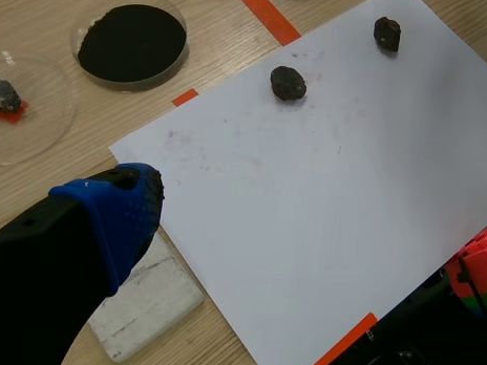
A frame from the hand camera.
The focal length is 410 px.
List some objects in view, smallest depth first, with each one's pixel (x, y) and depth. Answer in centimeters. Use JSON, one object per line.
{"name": "dark brown rock", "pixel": [288, 84], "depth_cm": 31.7}
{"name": "dark brown rock", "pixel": [386, 31], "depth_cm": 34.4}

